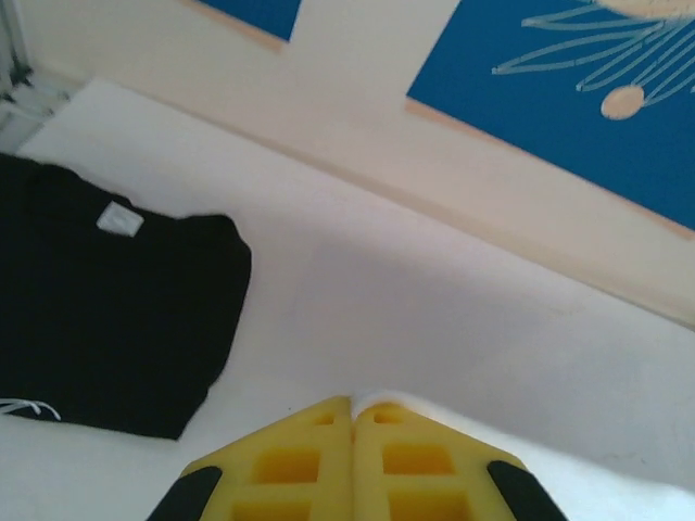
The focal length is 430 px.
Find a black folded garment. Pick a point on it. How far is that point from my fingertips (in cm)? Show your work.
Where the fingertips would meet: pixel (355, 418), depth ≈ 9.4 cm
Black folded garment: pixel (98, 304), depth ≈ 28.4 cm
Ahead = object depth - fingertip depth = 28.4 - 9.4 = 19.0 cm
Right of the fingertips ≈ -16.9 cm
Down from the fingertips ≈ -0.5 cm
Total distance = sqrt(ahead^2 + right^2 + down^2) = sqrt(19.0^2 + (-16.9)^2 + (-0.5)^2) = 25.4 cm
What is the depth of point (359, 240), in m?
0.47
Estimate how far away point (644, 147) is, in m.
0.44
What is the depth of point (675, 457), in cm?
48.1
